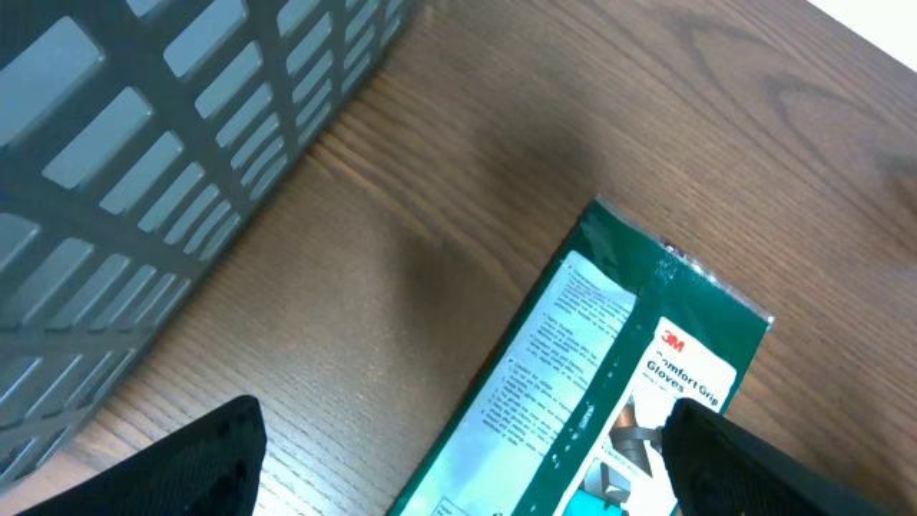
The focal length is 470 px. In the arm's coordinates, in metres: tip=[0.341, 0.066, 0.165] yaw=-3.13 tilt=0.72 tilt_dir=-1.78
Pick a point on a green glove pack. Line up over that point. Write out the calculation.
Green glove pack: at (632, 336)
Going straight down, the gripper lands at: (399, 393)
Offset right in the picture ≈ 0.136 m
Offset up in the picture ≈ 0.033 m
Picture right, in the arm's axes = (cos(yaw), sin(yaw)) = (cos(-3.13), sin(-3.13)) = (-1.000, -0.012)
Picture up, in the arm's axes = (-sin(yaw), cos(yaw)) = (0.012, -1.000)
Move = offset right × picture right + offset up × picture up = 0.136 × (-1.000, -0.012) + 0.033 × (0.012, -1.000) = (-0.136, -0.035) m
Target = tip + move = (0.341, 0.066) + (-0.136, -0.035) = (0.205, 0.031) m
Distance to move = √((-0.136)² + (-0.035)²) = 0.140 m
Lined up already (within 0.02 m)? 0.140 ≥ 0.02, so no
